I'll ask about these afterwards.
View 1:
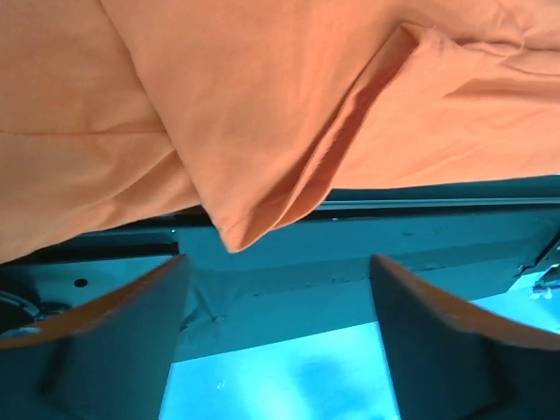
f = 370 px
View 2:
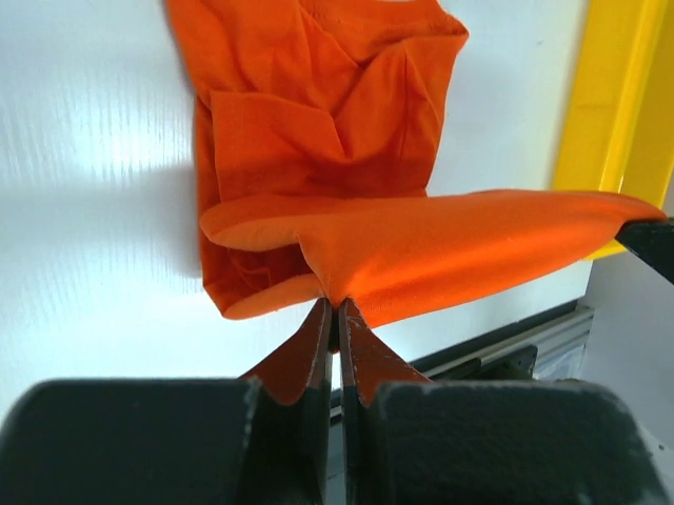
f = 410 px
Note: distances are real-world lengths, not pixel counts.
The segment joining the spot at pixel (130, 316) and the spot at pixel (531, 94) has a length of 46.2 centimetres.
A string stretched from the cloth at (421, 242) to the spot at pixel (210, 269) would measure 16.0 centimetres.
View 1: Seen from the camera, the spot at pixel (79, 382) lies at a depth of 6.8 centimetres.
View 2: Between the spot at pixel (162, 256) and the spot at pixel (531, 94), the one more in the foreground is the spot at pixel (162, 256).
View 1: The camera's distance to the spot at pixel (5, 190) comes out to 13.0 centimetres.
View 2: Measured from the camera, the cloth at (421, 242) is 17.1 centimetres away.
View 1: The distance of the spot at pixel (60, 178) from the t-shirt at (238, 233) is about 8.9 centimetres.
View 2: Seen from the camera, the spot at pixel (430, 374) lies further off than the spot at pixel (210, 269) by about 20.5 centimetres.
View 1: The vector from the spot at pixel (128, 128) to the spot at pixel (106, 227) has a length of 5.2 centimetres.
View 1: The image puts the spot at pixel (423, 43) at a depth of 15.1 centimetres.
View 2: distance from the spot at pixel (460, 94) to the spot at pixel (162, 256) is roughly 30.6 centimetres
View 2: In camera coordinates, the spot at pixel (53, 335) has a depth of 24.3 centimetres.
